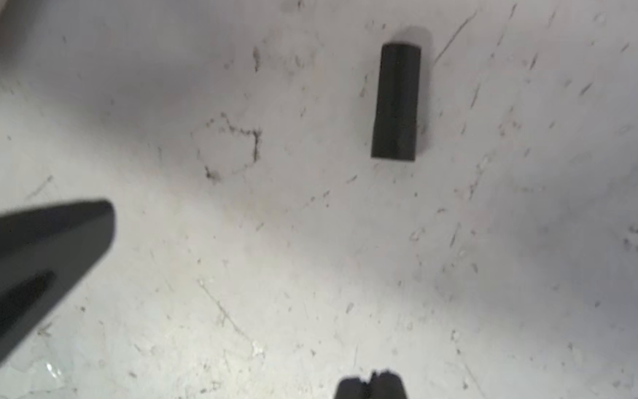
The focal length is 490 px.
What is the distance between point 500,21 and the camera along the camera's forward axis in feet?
0.479

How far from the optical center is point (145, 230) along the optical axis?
0.591 feet

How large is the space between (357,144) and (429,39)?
4.0cm

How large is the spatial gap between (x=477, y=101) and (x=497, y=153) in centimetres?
1.7

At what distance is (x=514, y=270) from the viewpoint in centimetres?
15.2

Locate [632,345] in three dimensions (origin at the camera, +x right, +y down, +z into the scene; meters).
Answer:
(0.094, 0.040, 0.146)

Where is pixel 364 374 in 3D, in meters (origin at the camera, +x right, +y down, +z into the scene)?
(0.016, 0.051, 0.166)

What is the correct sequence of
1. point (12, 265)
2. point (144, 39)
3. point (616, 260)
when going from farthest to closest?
point (144, 39), point (616, 260), point (12, 265)

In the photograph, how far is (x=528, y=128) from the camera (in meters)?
0.147

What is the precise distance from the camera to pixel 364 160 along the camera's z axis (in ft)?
0.525

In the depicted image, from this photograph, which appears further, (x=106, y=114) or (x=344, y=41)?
(x=106, y=114)

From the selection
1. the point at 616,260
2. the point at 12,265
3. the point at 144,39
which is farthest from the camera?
the point at 144,39

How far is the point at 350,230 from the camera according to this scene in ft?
0.535

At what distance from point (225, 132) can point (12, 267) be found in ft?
0.289

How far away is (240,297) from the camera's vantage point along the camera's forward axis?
0.570ft

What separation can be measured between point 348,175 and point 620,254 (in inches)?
3.40

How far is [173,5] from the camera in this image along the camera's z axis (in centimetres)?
17.1

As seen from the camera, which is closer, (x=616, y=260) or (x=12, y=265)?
(x=12, y=265)

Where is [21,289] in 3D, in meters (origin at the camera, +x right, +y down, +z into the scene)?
(-0.056, 0.015, 0.103)

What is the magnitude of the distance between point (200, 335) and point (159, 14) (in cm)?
10.5

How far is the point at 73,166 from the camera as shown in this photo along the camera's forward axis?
185 millimetres

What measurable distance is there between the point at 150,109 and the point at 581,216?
0.147m

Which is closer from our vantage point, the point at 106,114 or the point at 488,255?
the point at 488,255
